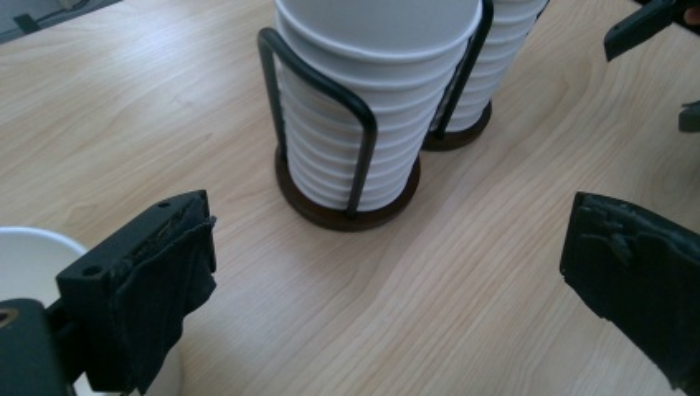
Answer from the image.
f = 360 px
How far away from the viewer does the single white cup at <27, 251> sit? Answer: 12 cm
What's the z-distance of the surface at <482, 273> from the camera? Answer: 24 cm
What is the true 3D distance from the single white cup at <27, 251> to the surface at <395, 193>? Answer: 19 cm
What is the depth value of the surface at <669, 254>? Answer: 6 cm
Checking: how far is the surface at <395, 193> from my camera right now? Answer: 24 cm
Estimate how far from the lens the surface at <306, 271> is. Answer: 23 cm
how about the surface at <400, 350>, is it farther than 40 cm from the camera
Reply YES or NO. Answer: NO
